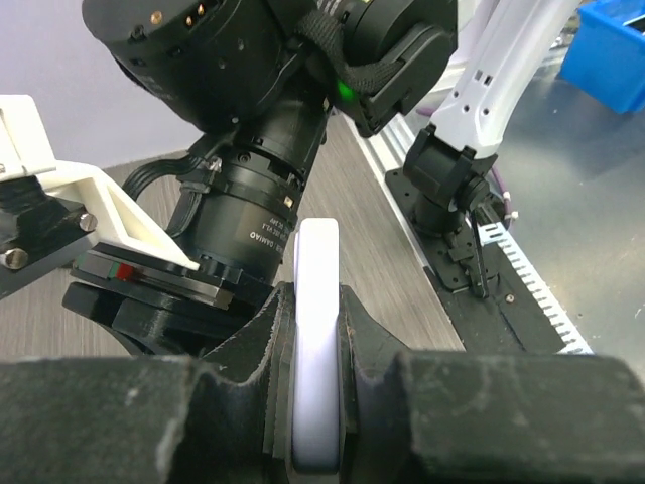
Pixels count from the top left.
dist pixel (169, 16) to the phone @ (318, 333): 10.2 cm
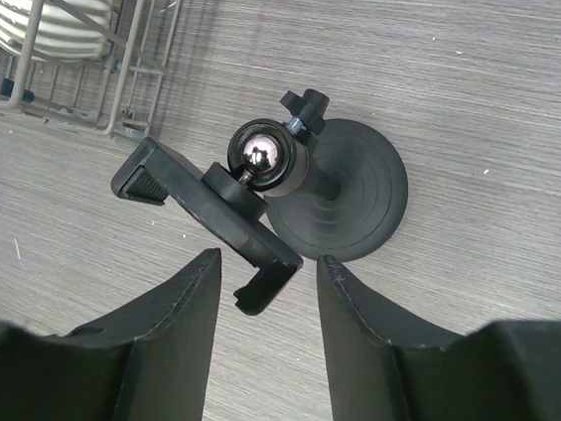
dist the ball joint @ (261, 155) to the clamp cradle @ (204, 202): 2.8 cm
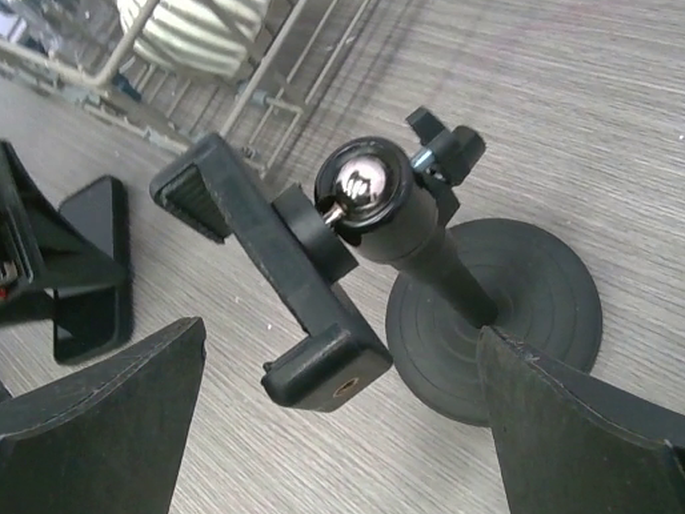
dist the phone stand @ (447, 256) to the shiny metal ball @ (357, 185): 5.4 cm
